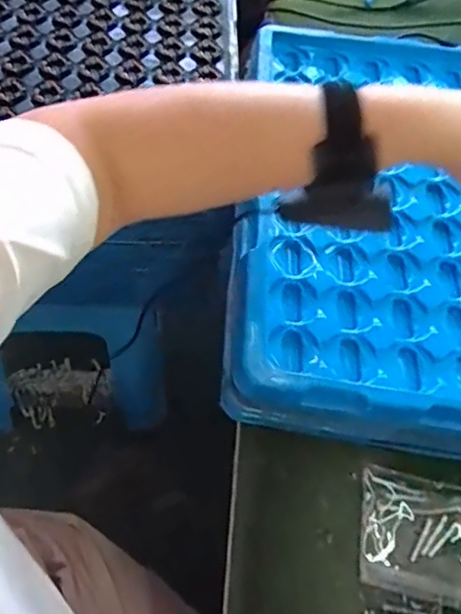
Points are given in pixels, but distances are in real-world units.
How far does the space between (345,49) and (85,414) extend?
0.850 m

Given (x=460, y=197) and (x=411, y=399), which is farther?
(x=460, y=197)

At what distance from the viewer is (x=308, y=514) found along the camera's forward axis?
40.9 cm

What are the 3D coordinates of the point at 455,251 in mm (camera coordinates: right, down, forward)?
(170, -47, 452)

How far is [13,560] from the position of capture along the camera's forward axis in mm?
267

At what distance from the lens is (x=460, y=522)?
16.49 inches

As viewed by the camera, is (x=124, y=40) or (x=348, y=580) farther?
(x=124, y=40)

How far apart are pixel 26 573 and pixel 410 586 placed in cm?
24.5

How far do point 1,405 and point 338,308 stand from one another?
2.613 ft

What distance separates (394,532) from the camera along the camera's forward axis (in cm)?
40.9

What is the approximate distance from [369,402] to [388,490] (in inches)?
3.29

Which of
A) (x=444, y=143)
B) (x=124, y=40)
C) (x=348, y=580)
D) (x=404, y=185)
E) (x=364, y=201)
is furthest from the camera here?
(x=124, y=40)

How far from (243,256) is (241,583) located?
8.42 inches

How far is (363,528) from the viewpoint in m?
0.405

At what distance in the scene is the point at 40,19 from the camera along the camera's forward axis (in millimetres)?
534

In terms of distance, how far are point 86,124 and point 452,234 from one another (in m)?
0.304

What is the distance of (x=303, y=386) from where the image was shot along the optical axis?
1.209ft

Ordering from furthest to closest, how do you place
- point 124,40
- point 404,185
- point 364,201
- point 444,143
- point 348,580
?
point 124,40
point 404,185
point 348,580
point 364,201
point 444,143

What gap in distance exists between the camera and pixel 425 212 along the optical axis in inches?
18.25

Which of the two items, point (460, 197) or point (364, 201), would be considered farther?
point (460, 197)

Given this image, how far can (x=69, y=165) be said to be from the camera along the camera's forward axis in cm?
27.7

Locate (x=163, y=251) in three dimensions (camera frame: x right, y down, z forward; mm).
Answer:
(-78, -66, 627)

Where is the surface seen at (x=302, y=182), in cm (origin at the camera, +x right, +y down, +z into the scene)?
(4.2, -7.6, 33.2)
